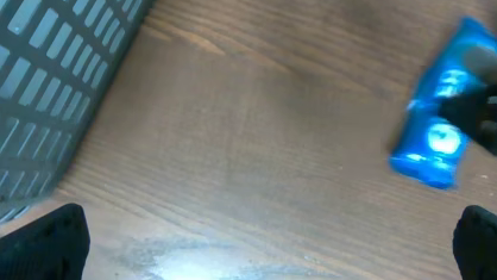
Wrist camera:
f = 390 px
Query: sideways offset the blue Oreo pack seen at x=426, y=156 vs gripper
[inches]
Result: Something like 5.6in to the right.
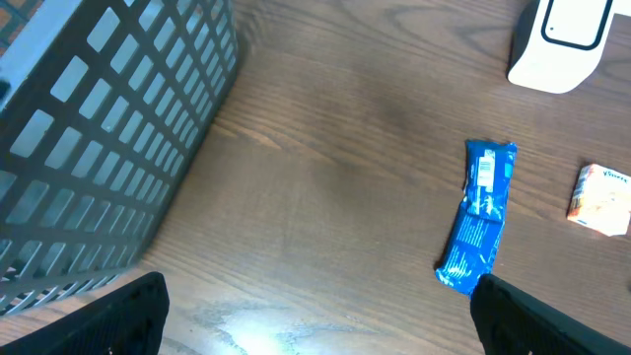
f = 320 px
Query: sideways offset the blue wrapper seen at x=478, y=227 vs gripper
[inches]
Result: Something like 7.4in to the right.
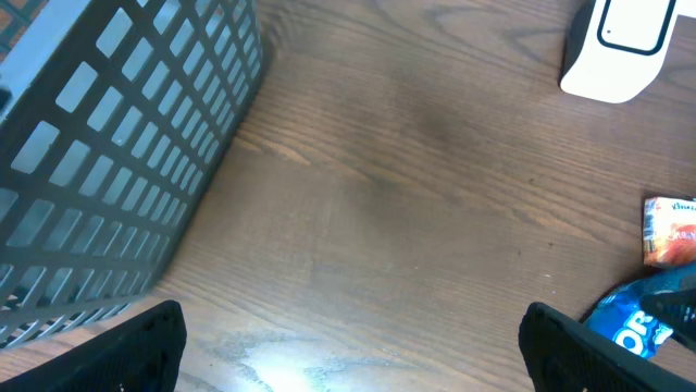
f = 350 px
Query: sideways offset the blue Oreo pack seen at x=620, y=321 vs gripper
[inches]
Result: Something like 10.5in to the right.
